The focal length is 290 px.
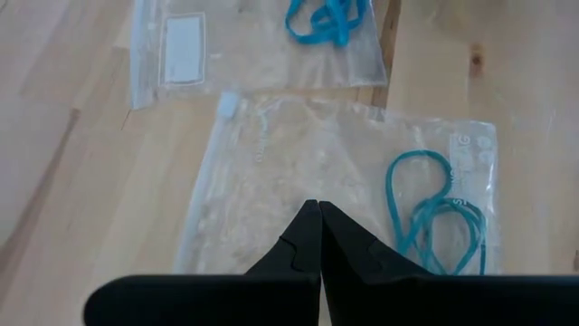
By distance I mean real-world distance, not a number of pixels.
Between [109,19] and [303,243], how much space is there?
208 mm

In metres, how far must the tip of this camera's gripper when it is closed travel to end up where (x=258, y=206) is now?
0.05

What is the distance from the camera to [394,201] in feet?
0.50

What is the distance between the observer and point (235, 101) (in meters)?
0.17

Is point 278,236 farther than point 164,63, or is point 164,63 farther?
point 164,63

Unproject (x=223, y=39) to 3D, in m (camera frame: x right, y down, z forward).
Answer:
(-0.044, -0.081, 0.186)

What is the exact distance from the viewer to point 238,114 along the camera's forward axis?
16.8 centimetres

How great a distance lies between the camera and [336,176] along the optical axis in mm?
156

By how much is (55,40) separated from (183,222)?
15.1 centimetres

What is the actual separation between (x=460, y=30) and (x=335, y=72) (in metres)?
0.09

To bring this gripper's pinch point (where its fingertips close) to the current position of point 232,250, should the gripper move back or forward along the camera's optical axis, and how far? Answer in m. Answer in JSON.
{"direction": "forward", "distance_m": 0.035}

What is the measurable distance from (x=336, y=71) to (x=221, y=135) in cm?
7.8

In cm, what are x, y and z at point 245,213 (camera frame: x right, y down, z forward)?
(-2.4, 2.4, 15.0)

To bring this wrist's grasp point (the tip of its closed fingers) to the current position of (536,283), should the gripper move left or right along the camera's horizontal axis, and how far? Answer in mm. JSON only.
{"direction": "right", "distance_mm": 19}

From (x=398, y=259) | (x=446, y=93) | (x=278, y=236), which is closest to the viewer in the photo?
(x=398, y=259)

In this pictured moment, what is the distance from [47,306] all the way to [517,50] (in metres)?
0.30

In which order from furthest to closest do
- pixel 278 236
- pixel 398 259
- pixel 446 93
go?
1. pixel 446 93
2. pixel 278 236
3. pixel 398 259

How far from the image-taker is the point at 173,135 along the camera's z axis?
0.17m

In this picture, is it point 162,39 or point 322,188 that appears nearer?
point 322,188

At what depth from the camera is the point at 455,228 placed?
0.15 meters

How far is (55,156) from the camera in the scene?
16.1cm

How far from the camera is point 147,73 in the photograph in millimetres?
178

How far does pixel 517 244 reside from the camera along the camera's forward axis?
0.14 meters

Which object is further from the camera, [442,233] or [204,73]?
[204,73]

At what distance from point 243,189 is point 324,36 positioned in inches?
4.24

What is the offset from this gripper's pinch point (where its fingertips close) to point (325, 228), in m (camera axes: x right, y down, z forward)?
(-0.001, -0.001, -0.026)

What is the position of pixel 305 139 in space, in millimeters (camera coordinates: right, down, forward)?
(7, -14, 163)
